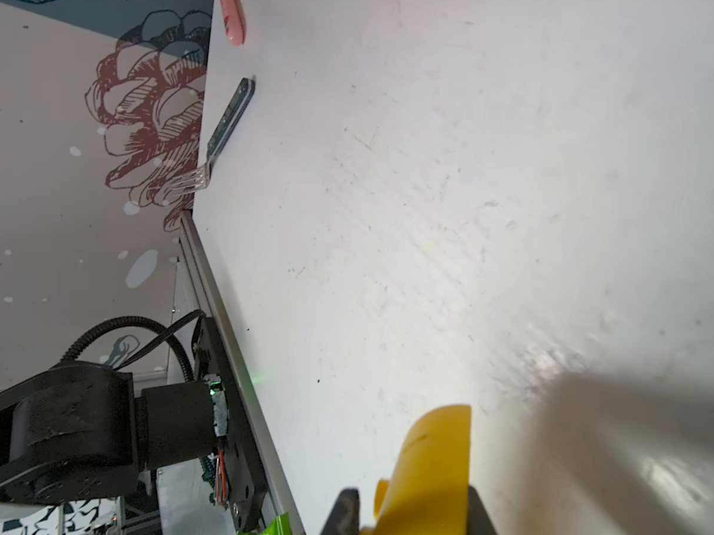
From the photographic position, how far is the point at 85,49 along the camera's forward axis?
48.4cm

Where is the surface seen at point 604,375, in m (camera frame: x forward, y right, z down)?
(0.091, 0.062, 0.025)

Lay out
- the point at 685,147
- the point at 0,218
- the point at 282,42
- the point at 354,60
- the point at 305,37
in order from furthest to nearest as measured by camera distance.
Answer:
the point at 0,218 > the point at 282,42 > the point at 305,37 > the point at 354,60 > the point at 685,147

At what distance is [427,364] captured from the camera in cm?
14.7

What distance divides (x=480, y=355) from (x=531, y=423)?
0.03 m

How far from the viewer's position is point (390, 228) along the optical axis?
0.550ft

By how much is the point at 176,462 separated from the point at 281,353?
15.7 centimetres

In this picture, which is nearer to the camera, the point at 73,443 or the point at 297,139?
the point at 297,139

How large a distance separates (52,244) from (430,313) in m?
0.58

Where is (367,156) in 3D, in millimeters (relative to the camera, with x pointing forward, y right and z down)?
(184, 6, -47)

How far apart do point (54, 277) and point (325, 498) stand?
531 millimetres

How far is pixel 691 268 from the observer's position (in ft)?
0.25

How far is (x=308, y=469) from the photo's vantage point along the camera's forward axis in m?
0.24

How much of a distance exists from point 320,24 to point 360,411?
19.4 centimetres

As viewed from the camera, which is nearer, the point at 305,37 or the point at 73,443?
the point at 305,37

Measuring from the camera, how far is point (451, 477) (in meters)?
0.08

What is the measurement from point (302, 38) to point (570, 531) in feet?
0.86

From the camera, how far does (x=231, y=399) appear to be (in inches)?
14.11

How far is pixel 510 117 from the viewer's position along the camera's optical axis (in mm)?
115

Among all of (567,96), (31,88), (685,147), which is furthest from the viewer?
(31,88)

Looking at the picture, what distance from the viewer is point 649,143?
8.2 cm

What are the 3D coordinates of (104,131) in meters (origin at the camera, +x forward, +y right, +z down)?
(0.526, -0.298, -0.151)

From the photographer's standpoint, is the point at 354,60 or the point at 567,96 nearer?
the point at 567,96
